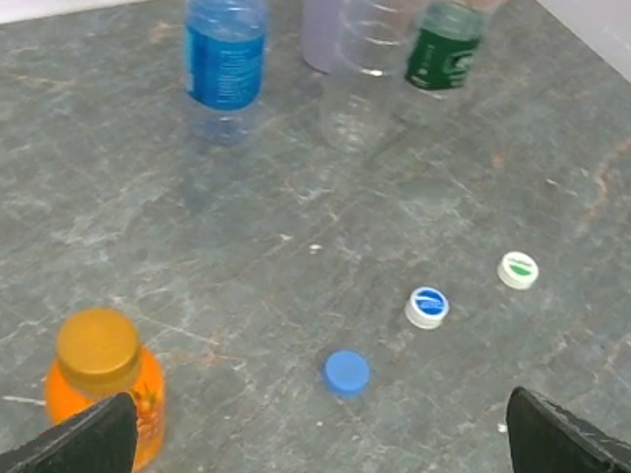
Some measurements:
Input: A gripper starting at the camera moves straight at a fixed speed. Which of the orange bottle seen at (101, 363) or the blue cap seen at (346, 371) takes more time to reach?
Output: the blue cap
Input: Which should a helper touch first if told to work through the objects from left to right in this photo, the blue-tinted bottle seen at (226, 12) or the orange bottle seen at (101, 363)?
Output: the orange bottle
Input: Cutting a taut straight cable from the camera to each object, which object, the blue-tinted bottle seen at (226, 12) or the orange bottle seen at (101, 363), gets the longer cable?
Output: the blue-tinted bottle
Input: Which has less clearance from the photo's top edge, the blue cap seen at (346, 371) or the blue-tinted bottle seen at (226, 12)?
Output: the blue-tinted bottle
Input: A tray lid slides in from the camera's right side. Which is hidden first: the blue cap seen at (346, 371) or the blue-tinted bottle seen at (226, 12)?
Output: the blue cap
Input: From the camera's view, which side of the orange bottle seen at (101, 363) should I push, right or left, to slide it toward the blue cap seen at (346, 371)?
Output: left
